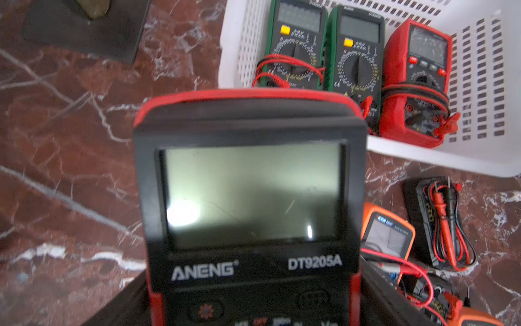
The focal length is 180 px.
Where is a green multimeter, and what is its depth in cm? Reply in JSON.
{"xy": [355, 37], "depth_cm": 27.2}
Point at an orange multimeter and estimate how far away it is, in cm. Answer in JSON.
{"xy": [388, 232], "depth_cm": 22.7}
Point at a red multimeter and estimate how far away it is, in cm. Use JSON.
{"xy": [416, 120], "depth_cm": 23.6}
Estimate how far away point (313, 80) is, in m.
0.25
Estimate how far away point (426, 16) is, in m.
0.29
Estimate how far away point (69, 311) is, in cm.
21.4
